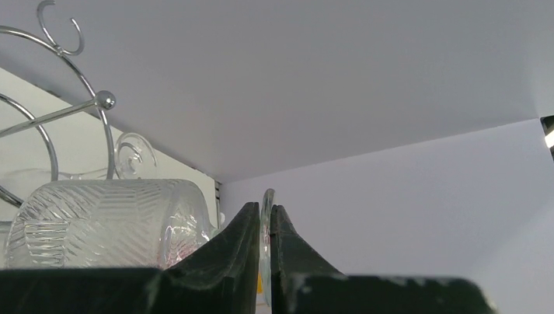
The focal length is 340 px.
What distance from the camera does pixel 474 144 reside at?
931 mm

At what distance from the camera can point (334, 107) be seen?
0.721 m

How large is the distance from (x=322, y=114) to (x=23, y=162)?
546mm

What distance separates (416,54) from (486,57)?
0.142 metres

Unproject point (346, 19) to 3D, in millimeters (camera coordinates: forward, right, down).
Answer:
(481, 99, -193)

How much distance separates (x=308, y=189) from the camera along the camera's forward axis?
103.9 cm

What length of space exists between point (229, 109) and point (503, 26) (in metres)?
0.488

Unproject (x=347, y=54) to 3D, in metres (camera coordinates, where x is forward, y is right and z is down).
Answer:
(0.558, 0.116, -0.167)

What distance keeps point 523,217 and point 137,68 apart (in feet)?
3.174

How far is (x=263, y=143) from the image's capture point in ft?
2.812

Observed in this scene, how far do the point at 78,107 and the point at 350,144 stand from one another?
2.523 feet

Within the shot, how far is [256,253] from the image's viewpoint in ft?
0.374

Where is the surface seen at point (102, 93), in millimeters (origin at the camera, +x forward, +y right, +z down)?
(230, -119, -43)

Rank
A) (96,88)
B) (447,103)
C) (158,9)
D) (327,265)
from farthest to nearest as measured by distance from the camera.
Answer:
(447,103) > (96,88) > (158,9) > (327,265)

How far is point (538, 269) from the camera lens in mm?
821

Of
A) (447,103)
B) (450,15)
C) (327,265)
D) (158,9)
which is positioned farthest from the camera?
(447,103)

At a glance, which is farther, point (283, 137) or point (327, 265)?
point (283, 137)

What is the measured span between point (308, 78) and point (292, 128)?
202 mm

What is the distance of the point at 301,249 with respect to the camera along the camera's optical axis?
9.1cm

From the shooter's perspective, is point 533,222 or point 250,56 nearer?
point 250,56

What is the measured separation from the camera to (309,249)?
9.1cm

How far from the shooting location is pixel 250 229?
0.355 ft

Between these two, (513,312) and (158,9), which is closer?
(158,9)
